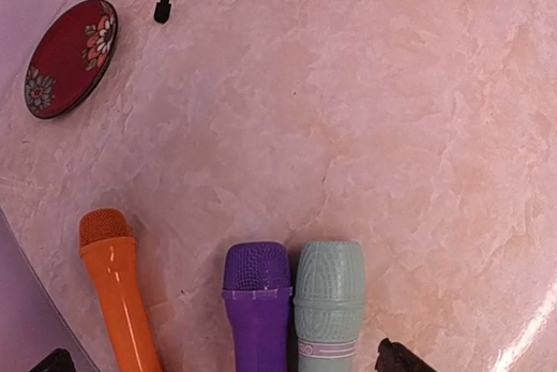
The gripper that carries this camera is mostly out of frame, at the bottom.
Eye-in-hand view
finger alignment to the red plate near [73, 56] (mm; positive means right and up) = -180, 41
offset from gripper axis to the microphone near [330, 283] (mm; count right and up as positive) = 61, -55
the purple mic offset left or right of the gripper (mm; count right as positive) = 21
